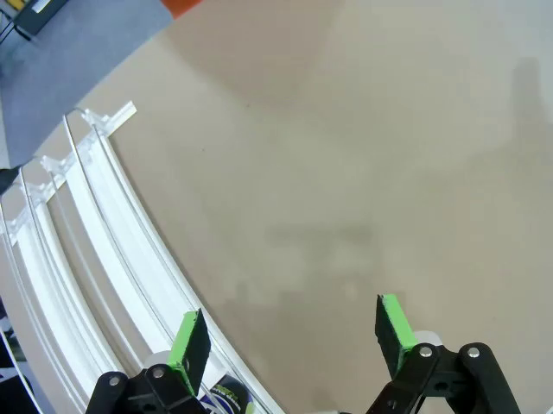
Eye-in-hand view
foreground pick, the dark can seen at (225, 392) vs point (200, 102) ... the dark can seen at (225, 392)
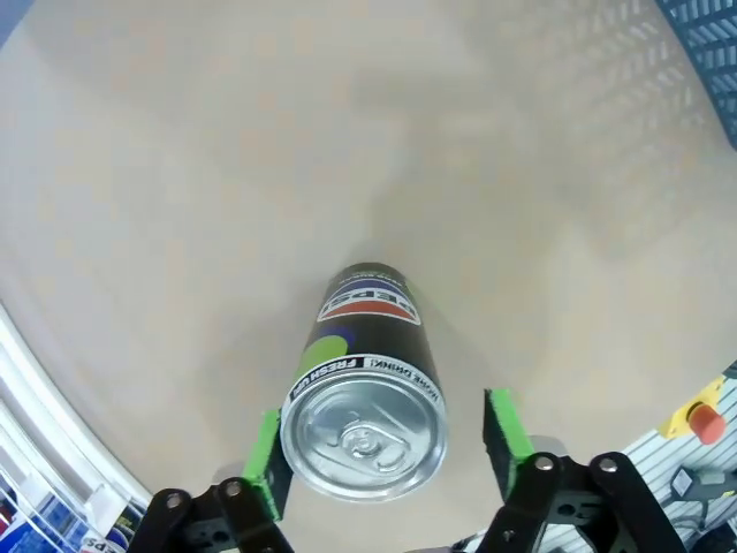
foreground pick, the can seen at (366, 393) vs point (534, 45) ... the can seen at (366, 393)
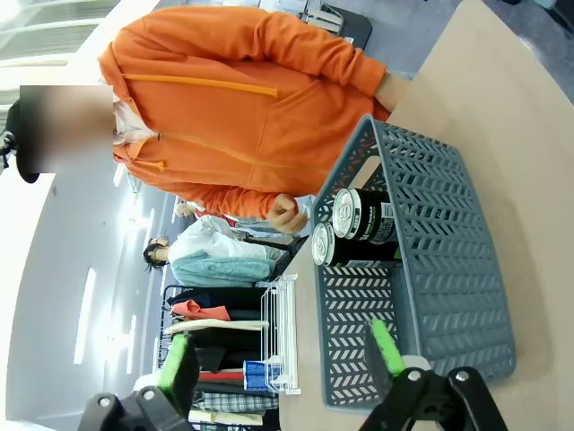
foreground pick, point (565, 249) vs point (251, 127) ... point (565, 249)
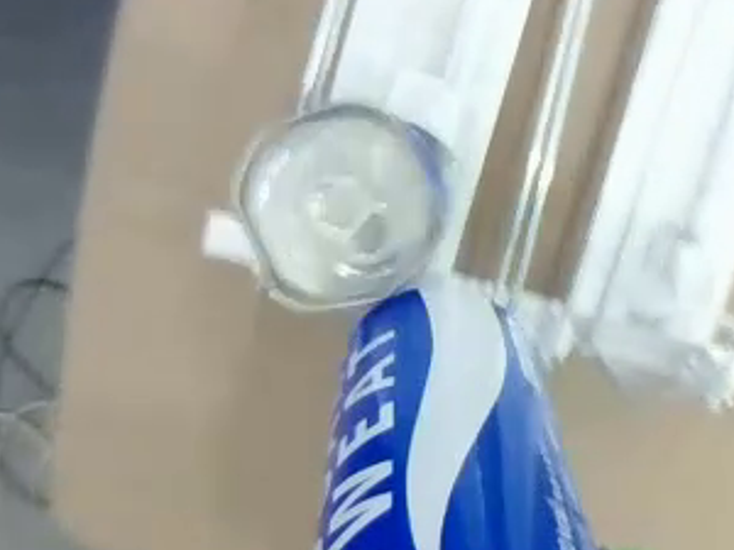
foreground pick, point (28, 360) vs point (160, 47) ... point (160, 47)
